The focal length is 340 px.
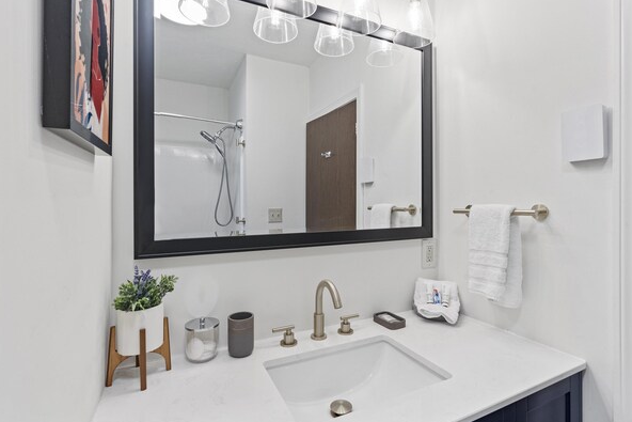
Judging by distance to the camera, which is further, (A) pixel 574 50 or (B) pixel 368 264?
(B) pixel 368 264

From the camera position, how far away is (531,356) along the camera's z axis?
1047mm

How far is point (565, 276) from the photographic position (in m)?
1.06

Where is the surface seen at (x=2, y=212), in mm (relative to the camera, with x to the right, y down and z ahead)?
(-340, 1, 374)

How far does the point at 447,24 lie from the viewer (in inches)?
57.3

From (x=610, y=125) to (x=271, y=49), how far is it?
1.07 m

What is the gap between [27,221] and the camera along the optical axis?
1.42 feet

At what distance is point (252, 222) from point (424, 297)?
30.8 inches

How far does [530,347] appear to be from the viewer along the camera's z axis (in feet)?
3.64

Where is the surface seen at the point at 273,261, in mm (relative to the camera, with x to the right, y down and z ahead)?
(-146, 174, 1189)

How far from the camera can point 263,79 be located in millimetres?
1180

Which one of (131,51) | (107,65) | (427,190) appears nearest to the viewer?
(107,65)

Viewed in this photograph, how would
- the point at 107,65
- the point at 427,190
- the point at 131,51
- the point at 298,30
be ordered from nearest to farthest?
the point at 107,65 → the point at 131,51 → the point at 298,30 → the point at 427,190

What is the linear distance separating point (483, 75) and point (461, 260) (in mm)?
739

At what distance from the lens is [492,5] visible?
127 centimetres

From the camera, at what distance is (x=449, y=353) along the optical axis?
108 centimetres

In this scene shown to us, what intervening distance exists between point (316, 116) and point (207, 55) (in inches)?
16.5

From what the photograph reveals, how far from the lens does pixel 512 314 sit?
1221mm

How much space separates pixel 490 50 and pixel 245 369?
4.60ft

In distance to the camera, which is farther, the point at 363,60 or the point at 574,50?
the point at 363,60

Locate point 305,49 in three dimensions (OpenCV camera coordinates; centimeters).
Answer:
(-4, -59, 124)

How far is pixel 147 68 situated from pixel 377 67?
860 millimetres

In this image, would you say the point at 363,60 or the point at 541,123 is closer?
the point at 541,123
